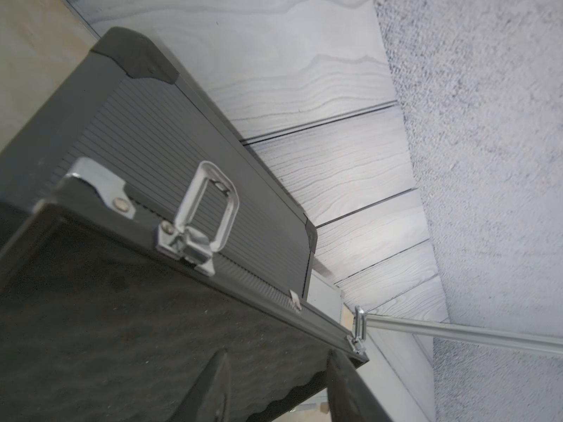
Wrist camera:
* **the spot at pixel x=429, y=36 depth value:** 21 cm
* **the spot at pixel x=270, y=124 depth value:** 29 cm
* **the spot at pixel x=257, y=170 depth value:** 28 cm
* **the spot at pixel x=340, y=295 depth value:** 52 cm
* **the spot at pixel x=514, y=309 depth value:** 49 cm
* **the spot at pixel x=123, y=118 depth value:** 16 cm
